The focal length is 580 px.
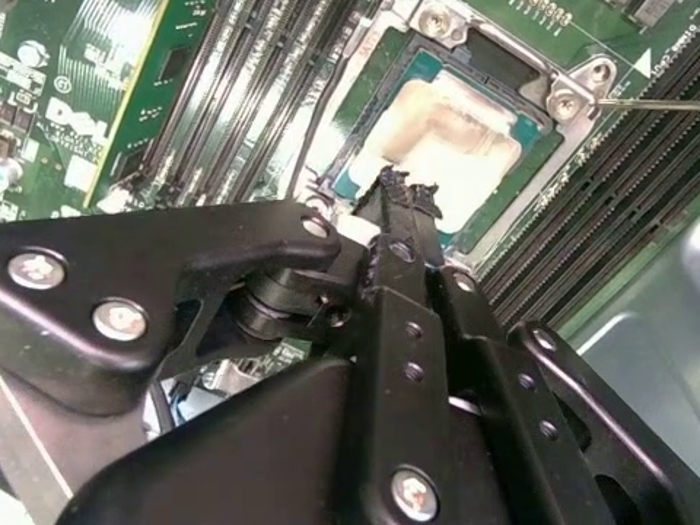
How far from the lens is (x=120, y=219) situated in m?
0.086

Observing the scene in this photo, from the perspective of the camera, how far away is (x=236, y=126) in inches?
7.12

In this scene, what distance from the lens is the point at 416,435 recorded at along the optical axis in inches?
2.79

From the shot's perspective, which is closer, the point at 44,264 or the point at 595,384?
the point at 44,264

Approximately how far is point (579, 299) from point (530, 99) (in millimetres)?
81

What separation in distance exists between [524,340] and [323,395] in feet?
0.176

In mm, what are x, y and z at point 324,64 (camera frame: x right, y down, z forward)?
(-7, -58, 170)

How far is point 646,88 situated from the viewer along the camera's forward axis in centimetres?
17.0

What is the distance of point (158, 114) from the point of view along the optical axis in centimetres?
16.8

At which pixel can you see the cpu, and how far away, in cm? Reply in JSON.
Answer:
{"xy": [461, 140], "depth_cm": 17.3}

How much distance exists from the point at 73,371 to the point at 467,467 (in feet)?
0.170

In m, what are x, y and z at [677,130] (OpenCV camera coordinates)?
(0.100, -0.040, 0.173)

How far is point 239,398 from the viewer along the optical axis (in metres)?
0.074

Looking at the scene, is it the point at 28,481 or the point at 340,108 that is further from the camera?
the point at 340,108

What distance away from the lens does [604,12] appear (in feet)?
0.519

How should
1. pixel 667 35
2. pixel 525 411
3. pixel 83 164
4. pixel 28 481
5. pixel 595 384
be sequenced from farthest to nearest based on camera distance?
pixel 83 164 > pixel 667 35 > pixel 595 384 > pixel 525 411 > pixel 28 481

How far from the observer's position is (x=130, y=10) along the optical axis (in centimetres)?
16.4

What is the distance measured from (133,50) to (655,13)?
14.9cm
